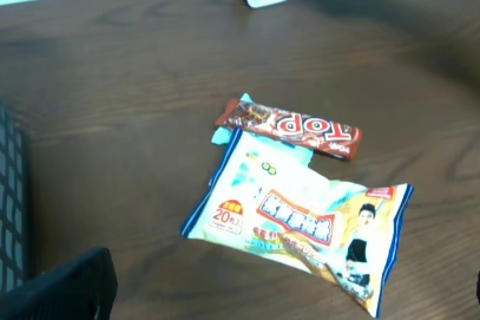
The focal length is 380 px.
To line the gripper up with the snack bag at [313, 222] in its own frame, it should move 0.8 in right and 7.4 in down.
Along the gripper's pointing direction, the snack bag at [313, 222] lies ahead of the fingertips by 9.8 in.
